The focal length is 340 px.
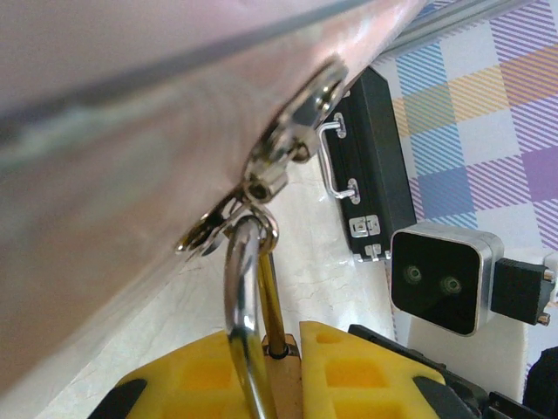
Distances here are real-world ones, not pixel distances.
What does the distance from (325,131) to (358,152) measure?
58 mm

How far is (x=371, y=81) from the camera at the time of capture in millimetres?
520

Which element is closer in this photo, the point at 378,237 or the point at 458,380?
the point at 458,380

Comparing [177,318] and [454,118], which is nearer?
[177,318]

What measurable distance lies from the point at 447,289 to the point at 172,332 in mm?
163

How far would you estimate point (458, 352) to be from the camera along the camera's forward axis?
159 mm

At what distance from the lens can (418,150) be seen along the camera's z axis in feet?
2.268

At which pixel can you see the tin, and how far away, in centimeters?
(375, 166), 46.8 centimeters

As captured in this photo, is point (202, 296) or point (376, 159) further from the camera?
point (376, 159)

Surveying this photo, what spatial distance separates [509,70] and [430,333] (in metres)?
0.653

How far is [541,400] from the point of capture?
0.575 feet

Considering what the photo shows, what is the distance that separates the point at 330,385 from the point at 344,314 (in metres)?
0.412

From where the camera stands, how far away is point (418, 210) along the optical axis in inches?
26.78

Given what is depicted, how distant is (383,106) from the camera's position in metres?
0.556

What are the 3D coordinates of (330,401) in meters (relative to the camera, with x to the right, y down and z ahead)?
(0.009, 0.031, 0.056)

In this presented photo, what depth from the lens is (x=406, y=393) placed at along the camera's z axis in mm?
58

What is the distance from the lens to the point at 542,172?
1.896 feet

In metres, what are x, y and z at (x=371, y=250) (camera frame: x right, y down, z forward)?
(0.137, 0.055, 0.478)
